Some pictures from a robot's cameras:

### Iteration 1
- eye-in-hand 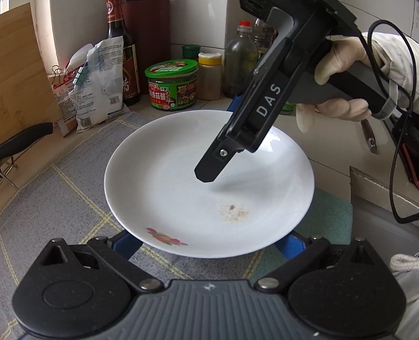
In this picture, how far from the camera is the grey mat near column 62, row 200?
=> Around 20.7 centimetres

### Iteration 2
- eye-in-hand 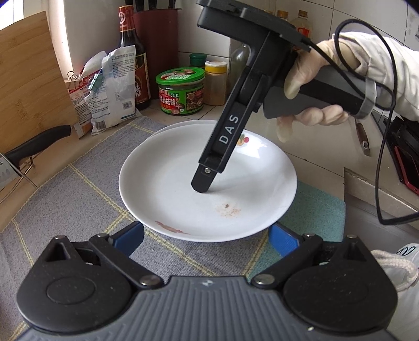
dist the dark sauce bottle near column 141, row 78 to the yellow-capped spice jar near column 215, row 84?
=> Around 15.9 centimetres
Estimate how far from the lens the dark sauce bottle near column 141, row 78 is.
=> Around 35.4 centimetres

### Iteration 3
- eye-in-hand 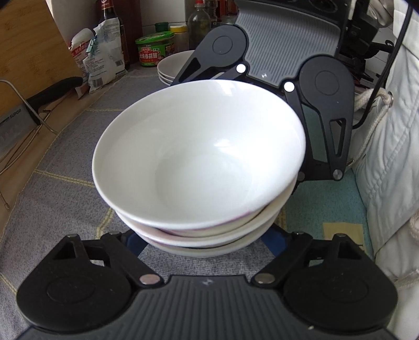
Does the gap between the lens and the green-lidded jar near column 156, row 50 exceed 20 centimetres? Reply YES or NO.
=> YES
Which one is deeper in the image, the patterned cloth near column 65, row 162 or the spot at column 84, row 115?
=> The spot at column 84, row 115

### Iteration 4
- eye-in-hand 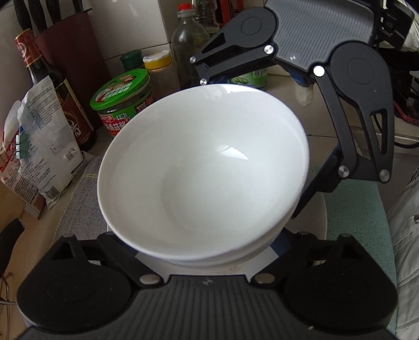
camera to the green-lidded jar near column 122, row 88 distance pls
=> Around 24.1 centimetres
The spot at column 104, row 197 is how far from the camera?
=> Around 8.6 centimetres
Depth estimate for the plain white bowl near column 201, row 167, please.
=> Around 13.0 centimetres
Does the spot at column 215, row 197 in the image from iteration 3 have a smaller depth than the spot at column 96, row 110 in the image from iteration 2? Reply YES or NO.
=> YES
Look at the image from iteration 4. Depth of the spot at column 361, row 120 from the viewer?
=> Around 8.2 centimetres
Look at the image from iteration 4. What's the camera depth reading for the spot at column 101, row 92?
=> Around 25.7 centimetres
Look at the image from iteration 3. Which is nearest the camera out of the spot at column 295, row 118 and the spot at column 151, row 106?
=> The spot at column 295, row 118
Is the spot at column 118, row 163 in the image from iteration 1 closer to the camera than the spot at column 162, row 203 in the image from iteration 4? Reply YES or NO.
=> NO
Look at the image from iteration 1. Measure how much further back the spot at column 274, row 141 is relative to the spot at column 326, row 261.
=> Around 11.5 centimetres
